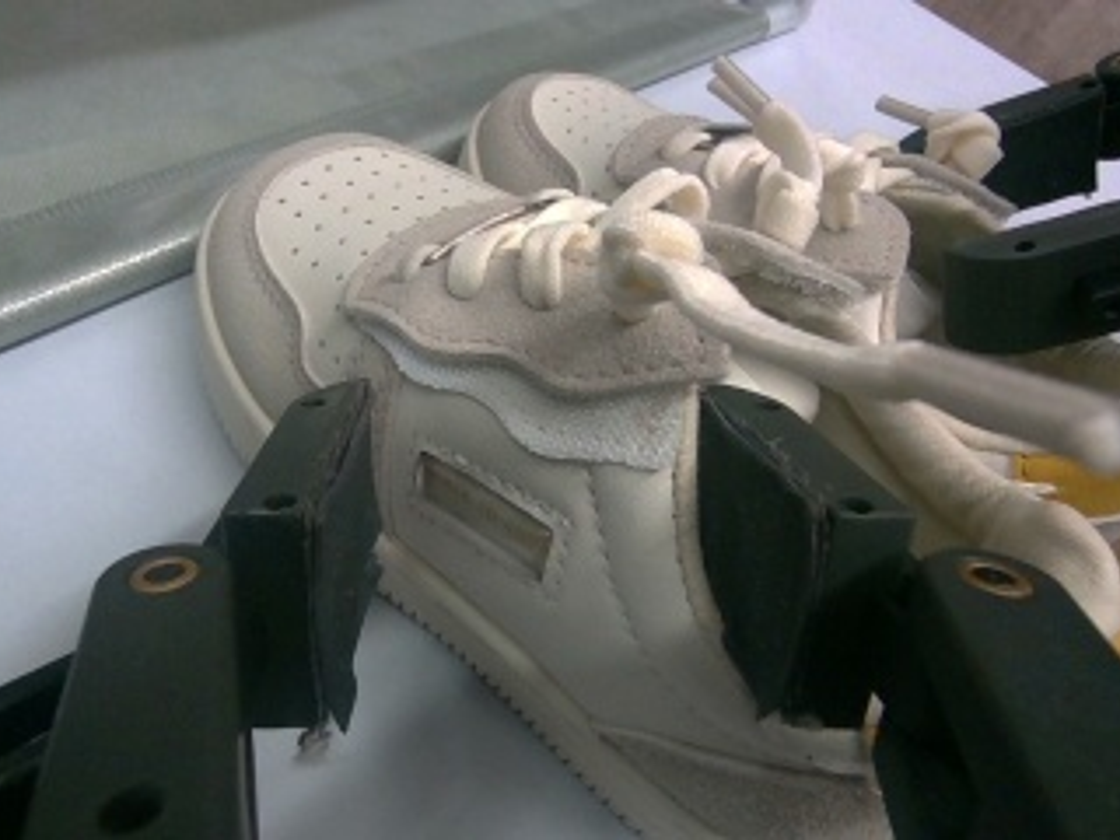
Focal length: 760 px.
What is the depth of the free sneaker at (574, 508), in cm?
11.6
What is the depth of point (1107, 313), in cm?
12.5
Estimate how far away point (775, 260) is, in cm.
10.0
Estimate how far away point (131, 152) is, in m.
0.183
